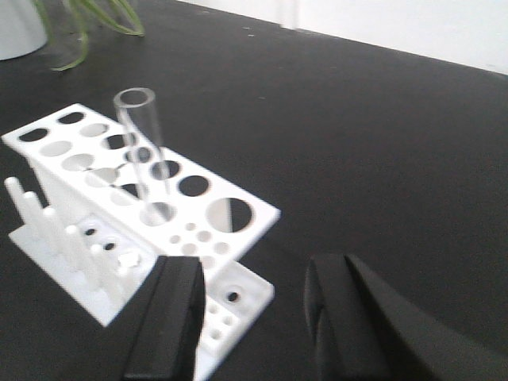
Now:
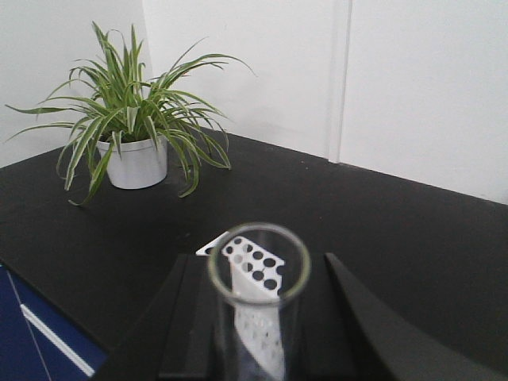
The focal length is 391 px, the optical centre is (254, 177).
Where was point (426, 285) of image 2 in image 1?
[409, 188]
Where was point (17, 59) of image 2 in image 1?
out of view
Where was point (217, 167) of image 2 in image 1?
[124, 33]
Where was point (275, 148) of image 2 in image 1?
[211, 12]
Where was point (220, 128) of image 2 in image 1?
out of view
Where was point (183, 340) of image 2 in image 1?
on the gripper
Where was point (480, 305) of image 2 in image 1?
[491, 217]
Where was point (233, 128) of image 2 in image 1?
out of view
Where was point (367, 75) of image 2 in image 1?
out of view
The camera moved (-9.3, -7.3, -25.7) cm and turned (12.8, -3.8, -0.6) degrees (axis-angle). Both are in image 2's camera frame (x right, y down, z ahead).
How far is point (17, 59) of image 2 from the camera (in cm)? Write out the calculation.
In image 1: out of view, so can't triangulate
Estimated depth ≈ 104.1 cm
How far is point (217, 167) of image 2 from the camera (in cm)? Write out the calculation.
In image 1: (124, 33)
Lens distortion: small
With the camera's turn undone = (124, 33) rotated by (-12.8, 3.8, 0.6) degrees = (159, 127)
Shift in x = 159 - 217 = -58 px
Pixels from centre = 159 - 254 = -95 px
Depth = (focal length × move right - pixels from centre × move ahead) / shift = (391 × (-9.3) - (-95) × (-25.7)) / (-58) = (-3636.3 - 2441.5) / (-58) = -6077.8 / (-58) = 104.8 cm
